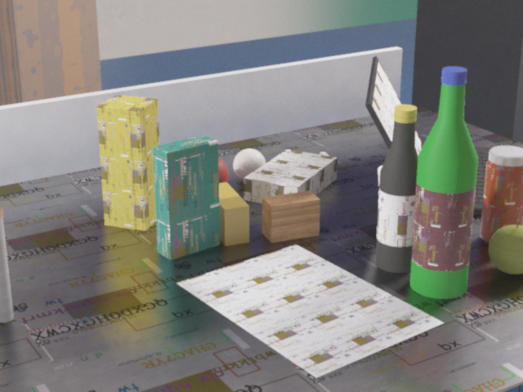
1. From where this photo was taken, how far away is point <326, 251>? Tell me briefly.
The camera is 1.41m from point <326, 251>.
2. Which is nearer to us in this shot, point <441, 180> or point <371, 179>? Tell me briefly.
point <441, 180>
3. Could you figure out which of point <335, 283> and the box at <290, 175> is farther away? Tell me briefly.
The box at <290, 175> is farther.
4. How far away from the viewer does the jar at <502, 190> sit? Tell me briefly.
That's 1.38m.
5. Is the separation between point <522, 311> and the camera under 0.64m?
nope
